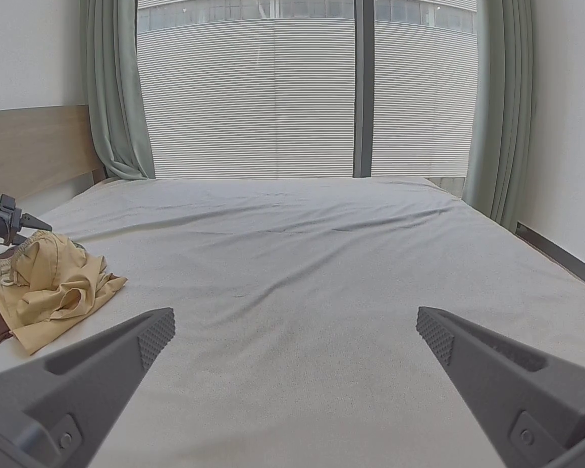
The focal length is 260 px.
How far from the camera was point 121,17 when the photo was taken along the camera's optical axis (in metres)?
0.960

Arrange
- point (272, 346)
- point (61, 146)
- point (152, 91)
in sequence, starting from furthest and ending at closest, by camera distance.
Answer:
point (152, 91) → point (61, 146) → point (272, 346)

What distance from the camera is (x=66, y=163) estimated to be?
1.086 meters

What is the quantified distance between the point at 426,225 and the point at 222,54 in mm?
1395

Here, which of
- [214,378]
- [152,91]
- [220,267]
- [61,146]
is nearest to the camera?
[214,378]

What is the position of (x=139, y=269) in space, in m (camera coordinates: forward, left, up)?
(0.643, 0.404, -0.106)

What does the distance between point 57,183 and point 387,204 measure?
1596 mm

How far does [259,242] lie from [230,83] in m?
1.077

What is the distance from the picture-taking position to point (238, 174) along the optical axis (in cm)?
157.6

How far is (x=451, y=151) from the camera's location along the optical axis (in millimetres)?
1414

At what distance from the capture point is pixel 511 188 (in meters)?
1.339

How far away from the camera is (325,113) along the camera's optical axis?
143.1 centimetres

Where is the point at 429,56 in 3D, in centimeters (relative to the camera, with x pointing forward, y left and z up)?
(117.3, -80.9, 99.3)

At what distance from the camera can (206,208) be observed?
1.035 m

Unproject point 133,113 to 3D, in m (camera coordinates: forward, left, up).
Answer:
(1.249, 0.930, 0.651)

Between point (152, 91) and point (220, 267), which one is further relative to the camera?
point (152, 91)

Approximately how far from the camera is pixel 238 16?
45.47 inches

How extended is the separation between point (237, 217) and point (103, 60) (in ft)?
4.048

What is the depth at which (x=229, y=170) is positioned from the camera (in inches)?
61.58

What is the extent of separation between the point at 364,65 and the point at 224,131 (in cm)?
89.7

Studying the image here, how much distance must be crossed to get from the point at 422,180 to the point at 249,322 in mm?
1273

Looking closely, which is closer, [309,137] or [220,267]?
[220,267]

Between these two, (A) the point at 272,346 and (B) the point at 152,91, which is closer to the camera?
(A) the point at 272,346
